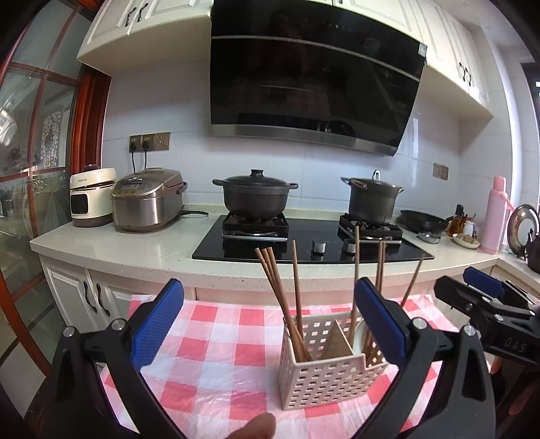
front-most of the spot at 330,345, the spot at 144,318 ... the spot at 144,318
camera range to the spot at 342,323 ... 0.266 m
nearest to cam (the spot at 264,338|the spot at 169,85) ... the spot at 264,338
distance from camera to the spot at 346,174 ... 1.010 m
viewer distance to the spot at 216,172 ... 0.974 m
est. distance the spot at 346,174 to the spot at 342,323 ... 0.890 m
